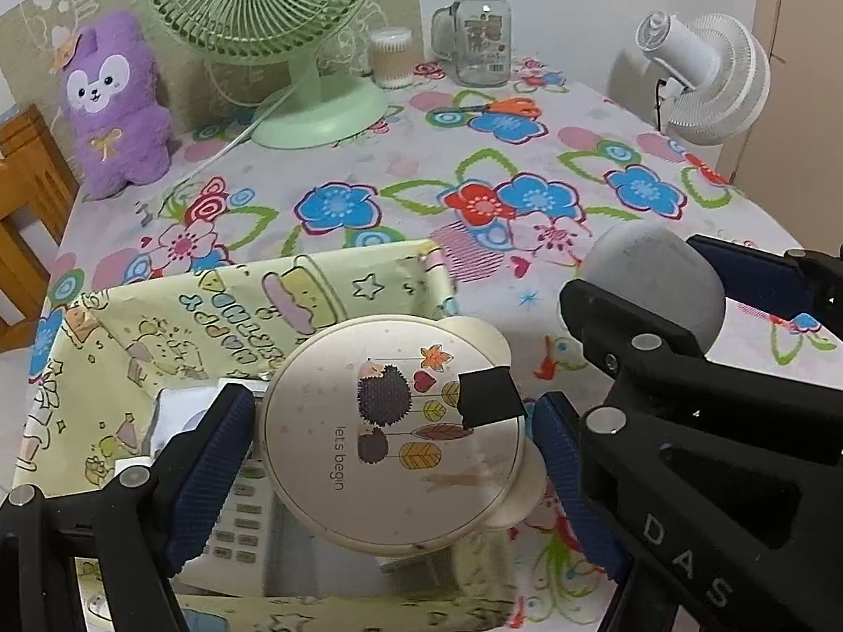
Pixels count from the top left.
(1) To keep the printed hedgehog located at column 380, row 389 from colliding with the purple plush, which sideways direction in the image should it not be moved, right or left?
Solution: left
(2) An arm moving in from the image's right side grabs the first object it reaches horizontally. Which is it, the printed hedgehog or the purple plush?
Solution: the printed hedgehog
(3) Using screen coordinates where y increases downward, is the dy needed to move a cursor from the printed hedgehog to the purple plush negative or positive?
Solution: negative
(4) Assuming identical actual sizes, which would cover more pixels: the purple plush or the printed hedgehog?
Solution: the printed hedgehog
